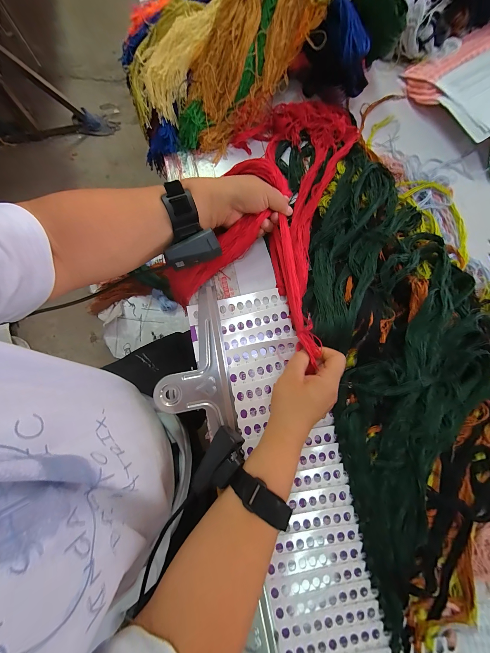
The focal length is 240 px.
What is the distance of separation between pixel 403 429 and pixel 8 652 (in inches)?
14.83

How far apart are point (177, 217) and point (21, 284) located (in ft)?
0.560

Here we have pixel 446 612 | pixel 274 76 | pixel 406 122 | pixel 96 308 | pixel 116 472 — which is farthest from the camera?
pixel 96 308

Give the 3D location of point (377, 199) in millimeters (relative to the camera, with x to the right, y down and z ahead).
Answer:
(207, -199, 368)

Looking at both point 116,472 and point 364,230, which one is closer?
point 116,472

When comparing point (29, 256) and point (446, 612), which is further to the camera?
point (446, 612)

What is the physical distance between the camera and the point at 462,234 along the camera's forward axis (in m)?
0.386

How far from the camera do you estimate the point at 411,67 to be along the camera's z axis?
44.6 centimetres

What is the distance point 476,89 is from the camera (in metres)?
0.409

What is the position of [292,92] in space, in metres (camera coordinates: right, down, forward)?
(0.089, -0.439, 0.442)

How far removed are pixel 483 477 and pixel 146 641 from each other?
411mm

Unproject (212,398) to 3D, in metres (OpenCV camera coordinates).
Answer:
(-0.046, 0.103, 0.335)

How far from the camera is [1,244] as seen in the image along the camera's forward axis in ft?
0.648

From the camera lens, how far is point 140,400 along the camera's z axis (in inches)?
13.60

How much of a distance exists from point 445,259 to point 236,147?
388mm

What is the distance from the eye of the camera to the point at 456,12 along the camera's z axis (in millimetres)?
453

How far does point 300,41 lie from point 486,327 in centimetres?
52.3

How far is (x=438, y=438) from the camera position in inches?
12.02

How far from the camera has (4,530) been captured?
0.485 ft

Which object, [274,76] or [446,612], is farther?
[274,76]

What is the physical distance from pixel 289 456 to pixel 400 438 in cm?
16.4

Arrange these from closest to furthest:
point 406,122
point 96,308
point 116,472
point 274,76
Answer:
1. point 116,472
2. point 274,76
3. point 406,122
4. point 96,308

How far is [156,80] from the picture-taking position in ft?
1.255
